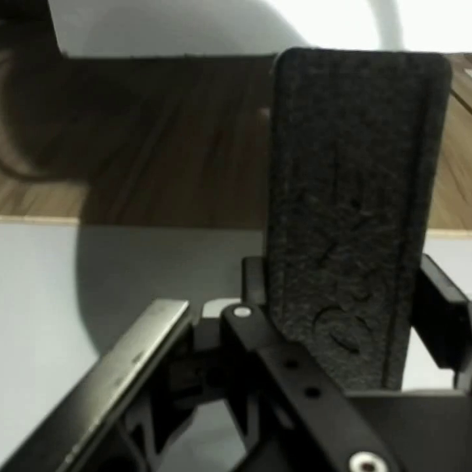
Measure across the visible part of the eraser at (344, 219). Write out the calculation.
Real size ≈ 4.9 cm
Endpoints: (267, 216), (426, 224)
Size in the image = √((426 − 267)² + (224 − 216)²) = 159 px
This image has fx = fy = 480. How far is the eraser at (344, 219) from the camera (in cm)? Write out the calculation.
Depth = focal length × real size / size in the image = 480 × 4.9 / 159 = 14.8 cm
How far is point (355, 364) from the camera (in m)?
0.164
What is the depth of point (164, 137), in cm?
58.1
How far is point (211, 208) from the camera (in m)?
0.450
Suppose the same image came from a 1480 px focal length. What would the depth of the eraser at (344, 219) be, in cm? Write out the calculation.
Depth = focal length × real size / size in the image = 1480 × 4.9 / 159 = 45.6 cm
